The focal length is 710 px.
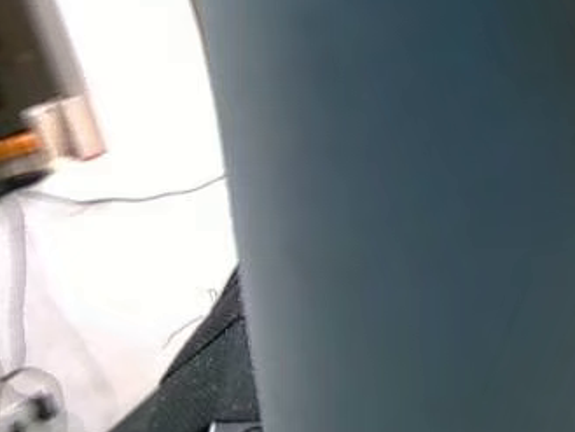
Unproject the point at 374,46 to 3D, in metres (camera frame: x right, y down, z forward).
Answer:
(0.005, -0.010, 0.042)

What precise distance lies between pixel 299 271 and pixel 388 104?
1.7 cm

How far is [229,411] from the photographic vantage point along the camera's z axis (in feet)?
0.232

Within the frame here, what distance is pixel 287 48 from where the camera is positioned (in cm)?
4.6

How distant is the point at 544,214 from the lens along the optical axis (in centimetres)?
4.3

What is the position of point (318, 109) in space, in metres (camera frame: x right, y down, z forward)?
(0.002, -0.007, 0.046)

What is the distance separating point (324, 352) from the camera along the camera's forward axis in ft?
0.186

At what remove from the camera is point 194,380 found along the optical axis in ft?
0.244

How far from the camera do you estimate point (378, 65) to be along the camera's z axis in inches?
1.67

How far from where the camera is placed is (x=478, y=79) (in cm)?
4.0

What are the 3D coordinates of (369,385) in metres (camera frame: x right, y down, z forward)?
(0.006, 0.013, 0.056)

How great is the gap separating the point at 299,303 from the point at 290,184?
0.034 ft

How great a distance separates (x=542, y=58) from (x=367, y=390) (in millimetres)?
29

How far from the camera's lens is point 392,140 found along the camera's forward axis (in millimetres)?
44

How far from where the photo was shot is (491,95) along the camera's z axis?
0.041 m
